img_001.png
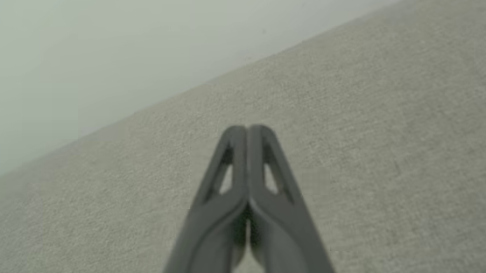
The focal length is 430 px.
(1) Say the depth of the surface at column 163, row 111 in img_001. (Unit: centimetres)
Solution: The camera is 46.9 centimeters from the surface at column 163, row 111 in img_001.
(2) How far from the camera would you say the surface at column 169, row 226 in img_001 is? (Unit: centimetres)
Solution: The camera is 29.9 centimeters from the surface at column 169, row 226 in img_001.
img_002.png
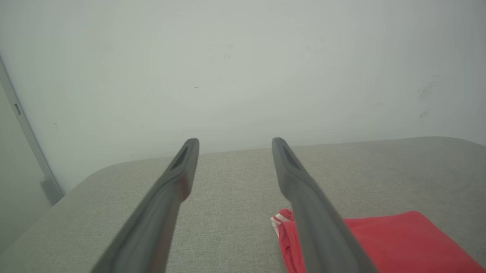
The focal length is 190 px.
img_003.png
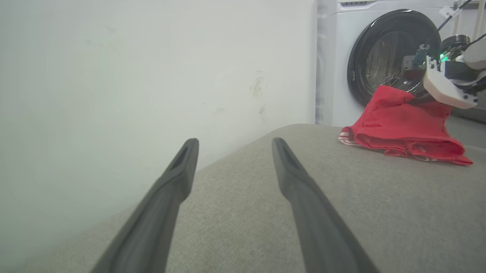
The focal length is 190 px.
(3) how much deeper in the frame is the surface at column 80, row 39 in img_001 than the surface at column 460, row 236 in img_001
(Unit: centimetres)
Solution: The surface at column 80, row 39 in img_001 sits 42.7 centimeters further back.
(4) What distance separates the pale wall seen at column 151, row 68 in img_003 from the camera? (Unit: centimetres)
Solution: 41.8 centimeters from the camera.
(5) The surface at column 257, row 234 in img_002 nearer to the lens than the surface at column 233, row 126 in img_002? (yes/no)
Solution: Yes
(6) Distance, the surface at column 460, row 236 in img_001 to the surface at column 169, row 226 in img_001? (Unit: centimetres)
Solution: Approximately 18.3 centimeters.
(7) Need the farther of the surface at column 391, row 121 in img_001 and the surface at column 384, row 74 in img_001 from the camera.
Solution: That's the surface at column 384, row 74 in img_001.
